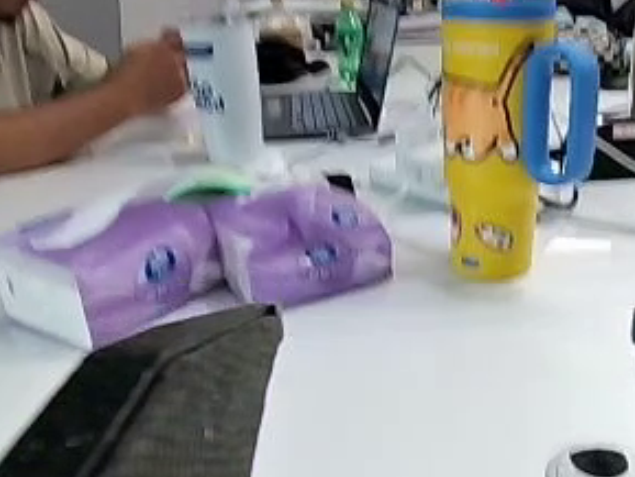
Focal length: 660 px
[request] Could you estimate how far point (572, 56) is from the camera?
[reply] roughly 16.5 inches
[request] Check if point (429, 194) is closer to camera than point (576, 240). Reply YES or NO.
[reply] NO
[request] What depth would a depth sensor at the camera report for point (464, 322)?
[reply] roughly 18.3 inches
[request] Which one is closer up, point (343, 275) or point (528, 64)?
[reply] point (528, 64)
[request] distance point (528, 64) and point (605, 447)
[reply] roughly 10.4 inches
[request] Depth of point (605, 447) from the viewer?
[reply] roughly 12.5 inches
